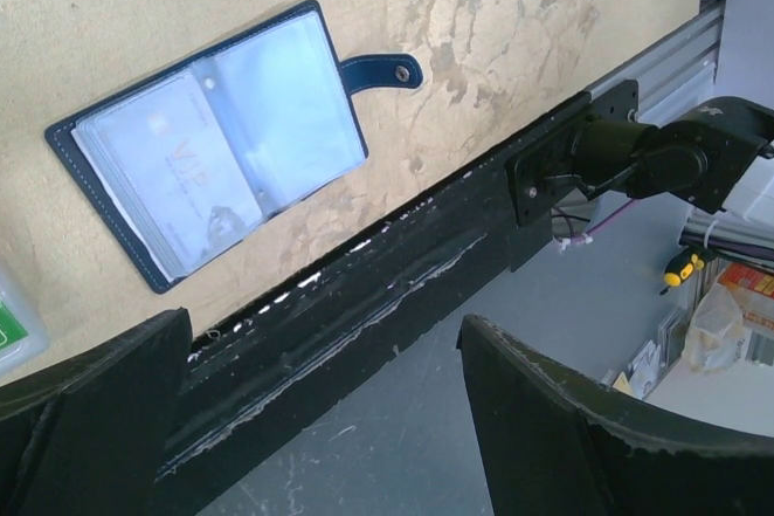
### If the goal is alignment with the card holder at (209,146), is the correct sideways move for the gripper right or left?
left

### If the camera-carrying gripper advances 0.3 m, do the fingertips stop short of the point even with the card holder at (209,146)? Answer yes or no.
no

